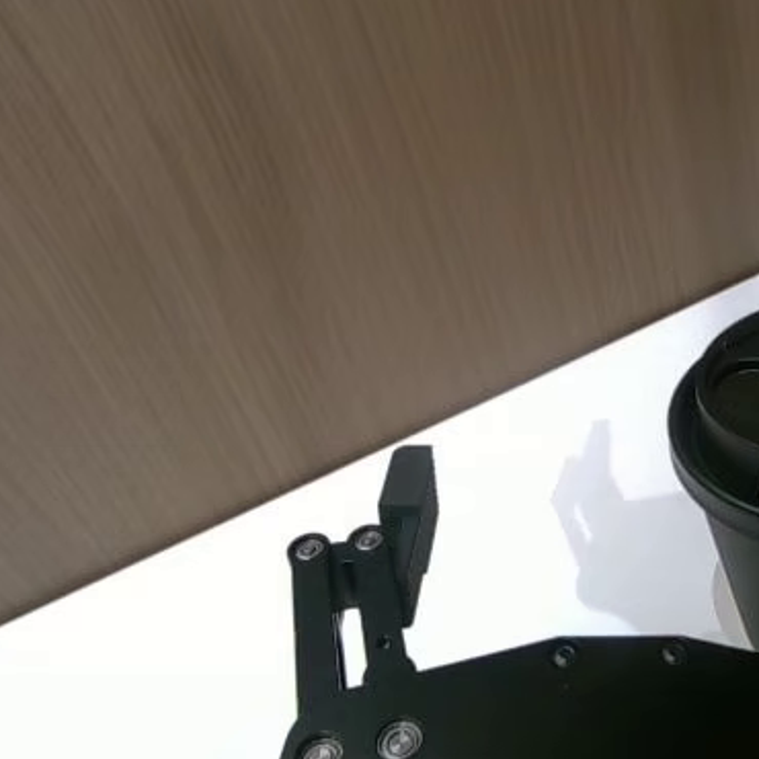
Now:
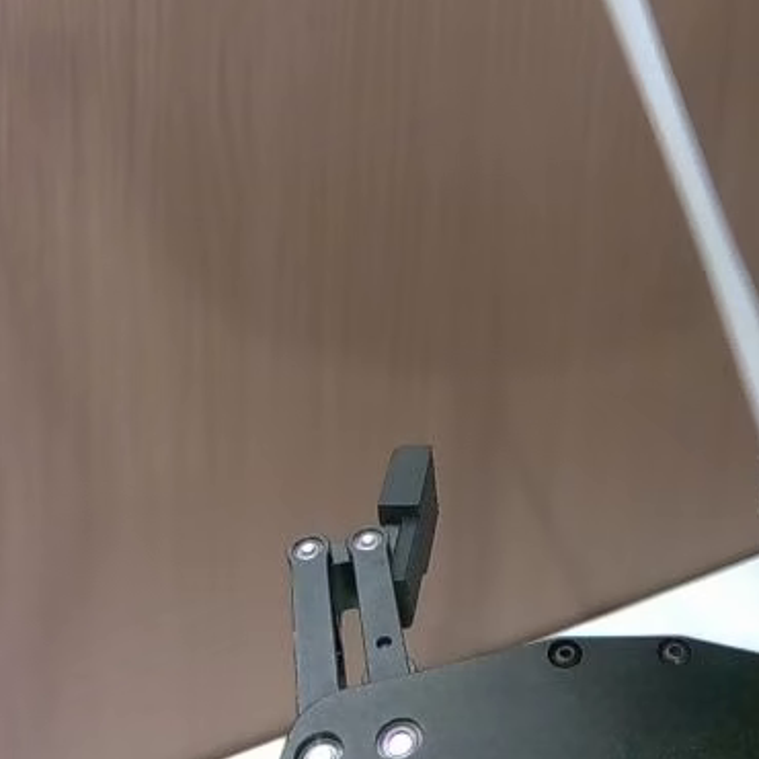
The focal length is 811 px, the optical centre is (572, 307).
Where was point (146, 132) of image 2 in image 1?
out of view
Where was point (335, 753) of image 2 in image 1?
on the gripper
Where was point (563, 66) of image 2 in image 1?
out of view
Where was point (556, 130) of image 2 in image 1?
out of view
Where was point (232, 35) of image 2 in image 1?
out of view
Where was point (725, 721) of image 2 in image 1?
on the gripper
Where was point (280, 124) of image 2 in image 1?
out of view
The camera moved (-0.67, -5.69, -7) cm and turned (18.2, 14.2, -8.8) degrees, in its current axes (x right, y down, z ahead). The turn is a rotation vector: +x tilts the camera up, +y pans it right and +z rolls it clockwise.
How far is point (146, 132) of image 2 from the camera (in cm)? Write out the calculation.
Match in image 1: out of view, so can't triangulate
Depth: about 28.8 cm
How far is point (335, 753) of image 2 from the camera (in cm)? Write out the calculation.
Match in image 1: it moves with the camera, so can't triangulate
Depth: about 11.2 cm
